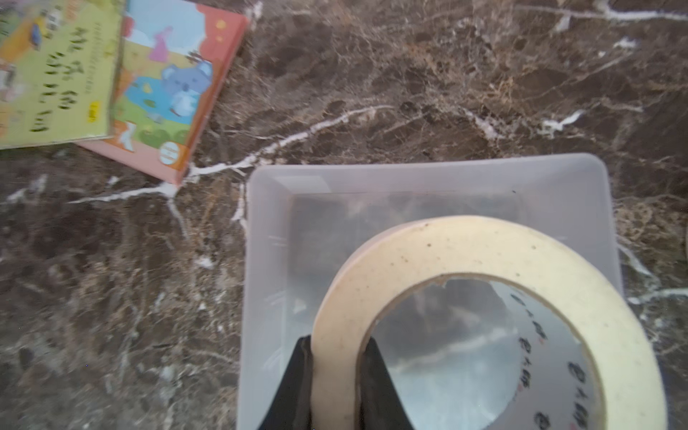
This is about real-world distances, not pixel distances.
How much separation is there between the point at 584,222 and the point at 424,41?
16.0cm

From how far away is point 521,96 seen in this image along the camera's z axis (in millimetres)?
174

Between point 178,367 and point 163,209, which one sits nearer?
point 178,367

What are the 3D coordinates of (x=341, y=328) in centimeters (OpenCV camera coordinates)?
(0.2, 3.6, 8.0)

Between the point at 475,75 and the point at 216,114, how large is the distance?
0.690ft

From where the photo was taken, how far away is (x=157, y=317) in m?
0.189

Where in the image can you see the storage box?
(410,167)

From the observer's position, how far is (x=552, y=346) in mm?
86

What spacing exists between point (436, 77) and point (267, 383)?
231 millimetres

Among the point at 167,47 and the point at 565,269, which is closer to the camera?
the point at 565,269

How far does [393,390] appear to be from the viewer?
67 mm

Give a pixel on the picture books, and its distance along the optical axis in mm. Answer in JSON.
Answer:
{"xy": [56, 74], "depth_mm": 229}

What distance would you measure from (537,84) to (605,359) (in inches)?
6.94

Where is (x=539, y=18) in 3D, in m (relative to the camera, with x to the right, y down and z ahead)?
(0.152, -0.137, 0.181)

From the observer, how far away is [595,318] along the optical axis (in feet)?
0.236

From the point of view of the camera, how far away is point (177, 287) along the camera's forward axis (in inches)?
7.50

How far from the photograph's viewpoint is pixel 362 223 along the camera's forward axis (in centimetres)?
17.5

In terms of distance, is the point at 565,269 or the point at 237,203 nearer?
the point at 565,269

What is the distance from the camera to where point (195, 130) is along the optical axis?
20.0 cm
